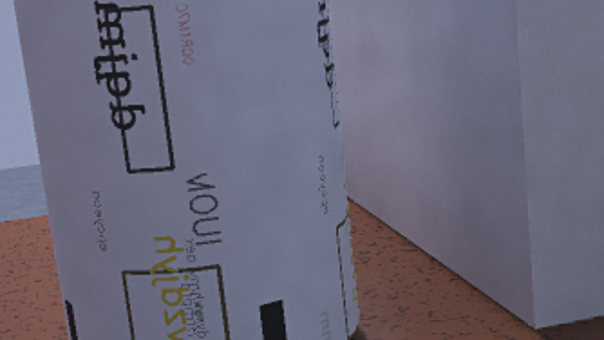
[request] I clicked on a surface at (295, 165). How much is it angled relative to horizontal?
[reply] ~90°.
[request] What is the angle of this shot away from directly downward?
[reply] ~77°.
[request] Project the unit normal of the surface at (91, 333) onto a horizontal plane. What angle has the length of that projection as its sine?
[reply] ~90°.
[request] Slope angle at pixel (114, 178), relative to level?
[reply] ~90°.
